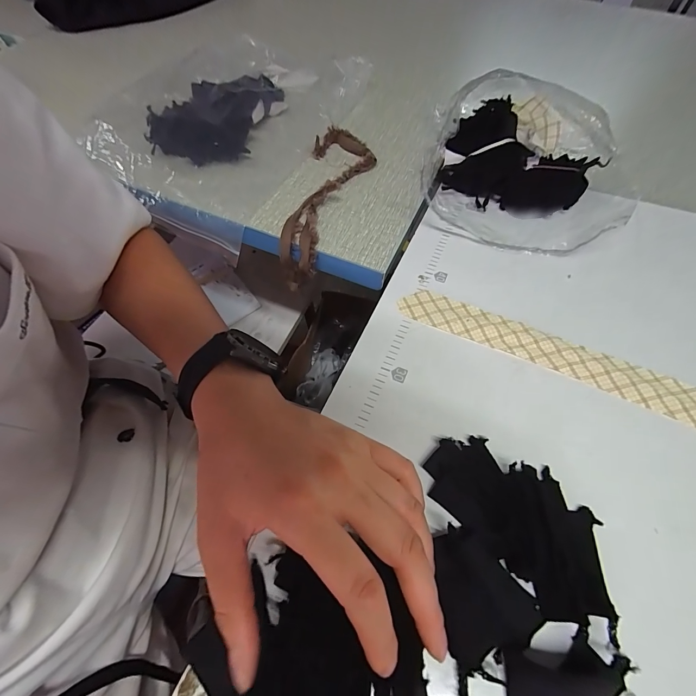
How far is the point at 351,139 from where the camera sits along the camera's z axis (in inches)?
14.51

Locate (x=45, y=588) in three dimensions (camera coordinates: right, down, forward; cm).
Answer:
(-21.7, 17.2, 24.3)

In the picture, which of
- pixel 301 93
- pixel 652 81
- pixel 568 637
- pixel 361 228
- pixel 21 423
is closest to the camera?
pixel 568 637

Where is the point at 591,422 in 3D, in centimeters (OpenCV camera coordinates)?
(15.2, 4.7, 21.2)

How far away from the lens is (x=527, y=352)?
241mm

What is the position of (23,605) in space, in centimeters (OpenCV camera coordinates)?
(-22.0, 17.5, 23.0)

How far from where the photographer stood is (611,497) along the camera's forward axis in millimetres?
191

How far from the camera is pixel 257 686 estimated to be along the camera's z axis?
15.0cm

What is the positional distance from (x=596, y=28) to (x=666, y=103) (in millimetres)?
421

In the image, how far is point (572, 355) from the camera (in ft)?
0.774

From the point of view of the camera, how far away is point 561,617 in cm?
15.7

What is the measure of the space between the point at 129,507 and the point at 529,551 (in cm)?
31.4

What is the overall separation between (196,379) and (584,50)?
3.305 feet

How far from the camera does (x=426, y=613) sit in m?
0.144

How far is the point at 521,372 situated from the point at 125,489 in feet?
1.121

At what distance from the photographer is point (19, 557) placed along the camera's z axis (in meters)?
0.217

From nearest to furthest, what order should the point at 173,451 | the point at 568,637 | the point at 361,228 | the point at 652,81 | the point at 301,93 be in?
the point at 568,637
the point at 361,228
the point at 173,451
the point at 301,93
the point at 652,81

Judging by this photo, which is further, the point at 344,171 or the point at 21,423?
the point at 344,171

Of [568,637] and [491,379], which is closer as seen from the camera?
[568,637]

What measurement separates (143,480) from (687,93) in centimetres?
143.9

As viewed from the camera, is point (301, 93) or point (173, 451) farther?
point (301, 93)

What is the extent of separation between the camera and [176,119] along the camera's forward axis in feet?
1.113

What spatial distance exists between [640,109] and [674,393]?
111.0 centimetres
